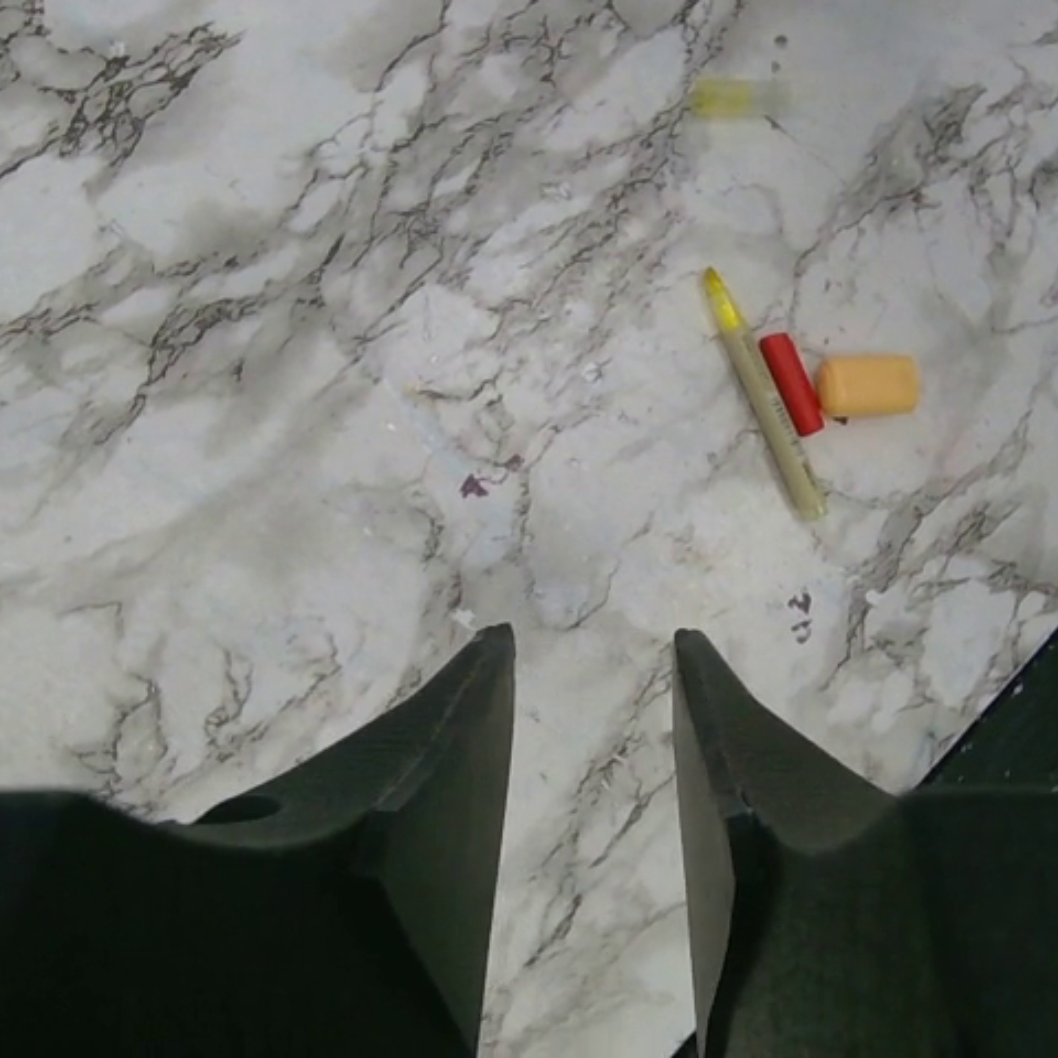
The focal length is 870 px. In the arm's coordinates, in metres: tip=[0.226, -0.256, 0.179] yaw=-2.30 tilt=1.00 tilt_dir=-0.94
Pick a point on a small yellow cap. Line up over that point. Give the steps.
Small yellow cap: pixel (730, 100)
Spot straight below the gripper: (470, 637)
Gap right in the picture ≈ 0.096 m
Gap up in the picture ≈ 0.211 m
Picture right, in the arm's axes = (cos(yaw), sin(yaw)) = (cos(-2.30), sin(-2.30)) = (-0.666, -0.746)
Picture up, in the arm's axes = (-sin(yaw), cos(yaw)) = (0.746, -0.666)
Move = gap right × picture right + gap up × picture up = 0.096 × (-0.666, -0.746) + 0.211 × (0.746, -0.666) = (0.093, -0.212) m
Target = tip + move = (0.226, -0.256) + (0.093, -0.212) = (0.319, -0.468) m
Length of the move = √(0.093² + (-0.212)²) = 0.232 m
Lined up to begin with (within 0.02 m)? 0.232 ≥ 0.02, so no
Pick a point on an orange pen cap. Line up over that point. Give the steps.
Orange pen cap: pixel (869, 386)
Spot straight below the gripper: (470, 637)
Gap right in the picture ≈ 0.151 m
Gap up in the picture ≈ 0.097 m
Picture right, in the arm's axes = (cos(yaw), sin(yaw)) = (cos(-2.30), sin(-2.30)) = (-0.666, -0.746)
Picture up, in the arm's axes = (-sin(yaw), cos(yaw)) = (0.746, -0.666)
Move = gap right × picture right + gap up × picture up = 0.151 × (-0.666, -0.746) + 0.097 × (0.746, -0.666) = (-0.028, -0.177) m
Target = tip + move = (0.226, -0.256) + (-0.028, -0.177) = (0.198, -0.433) m
Length of the move = √((-0.028)² + (-0.177)²) = 0.179 m
Lined up to begin with (within 0.02 m)? 0.179 ≥ 0.02, so no
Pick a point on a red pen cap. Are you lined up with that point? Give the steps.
Red pen cap: pixel (792, 382)
Spot straight below the gripper: (470, 637)
Gap right in the picture ≈ 0.121 m
Gap up in the picture ≈ 0.099 m
Picture right, in the arm's axes = (cos(yaw), sin(yaw)) = (cos(-2.30), sin(-2.30)) = (-0.666, -0.746)
Picture up, in the arm's axes = (-sin(yaw), cos(yaw)) = (0.746, -0.666)
Move = gap right × picture right + gap up × picture up = 0.121 × (-0.666, -0.746) + 0.099 × (0.746, -0.666) = (-0.007, -0.156) m
Target = tip + move = (0.226, -0.256) + (-0.007, -0.156) = (0.219, -0.412) m
Length of the move = √((-0.007)² + (-0.156)²) = 0.156 m
Lined up (within 0.02 m)? 0.156 ≥ 0.02, so no
